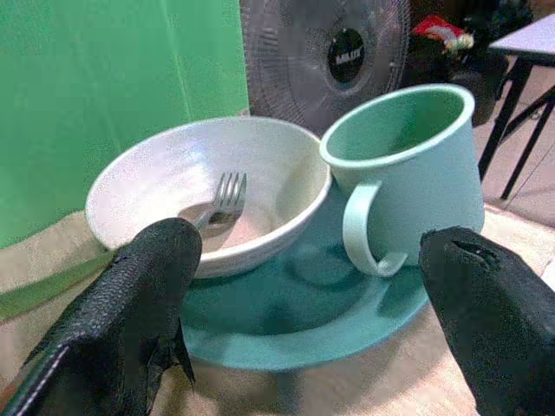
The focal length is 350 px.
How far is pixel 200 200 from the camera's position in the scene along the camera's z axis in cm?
27.6

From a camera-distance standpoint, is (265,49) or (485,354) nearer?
(485,354)

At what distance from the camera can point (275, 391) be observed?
0.180 meters

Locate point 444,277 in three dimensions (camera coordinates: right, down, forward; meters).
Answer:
(0.039, 0.017, 0.084)

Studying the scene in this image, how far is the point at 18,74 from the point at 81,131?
0.180ft

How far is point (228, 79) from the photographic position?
37.3 centimetres

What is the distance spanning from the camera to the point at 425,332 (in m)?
0.199

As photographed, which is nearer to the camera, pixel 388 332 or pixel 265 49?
pixel 388 332

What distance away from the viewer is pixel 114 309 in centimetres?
6.1

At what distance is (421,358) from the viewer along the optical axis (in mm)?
187

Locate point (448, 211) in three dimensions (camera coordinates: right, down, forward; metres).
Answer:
(0.086, 0.002, 0.179)

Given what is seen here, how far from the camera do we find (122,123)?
0.308 metres

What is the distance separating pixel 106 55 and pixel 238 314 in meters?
0.230

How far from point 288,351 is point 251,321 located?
39mm

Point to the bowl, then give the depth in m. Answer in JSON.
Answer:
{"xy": [204, 191], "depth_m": 0.279}

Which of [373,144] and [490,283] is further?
[373,144]

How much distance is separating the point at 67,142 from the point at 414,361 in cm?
29.3

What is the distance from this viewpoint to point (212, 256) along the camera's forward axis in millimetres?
170
